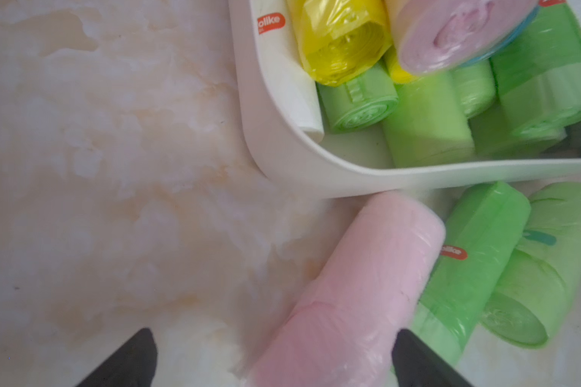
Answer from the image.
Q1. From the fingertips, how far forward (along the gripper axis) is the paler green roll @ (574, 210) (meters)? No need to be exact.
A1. I'd say 0.10 m.

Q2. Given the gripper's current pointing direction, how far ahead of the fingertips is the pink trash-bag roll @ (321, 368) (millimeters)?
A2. Approximately 7 mm.

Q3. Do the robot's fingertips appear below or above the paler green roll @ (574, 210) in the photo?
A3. In the photo, the robot's fingertips are below the paler green roll @ (574, 210).

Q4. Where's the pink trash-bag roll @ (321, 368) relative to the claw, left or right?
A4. The pink trash-bag roll @ (321, 368)? right.

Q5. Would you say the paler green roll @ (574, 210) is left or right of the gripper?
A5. Looks like right.

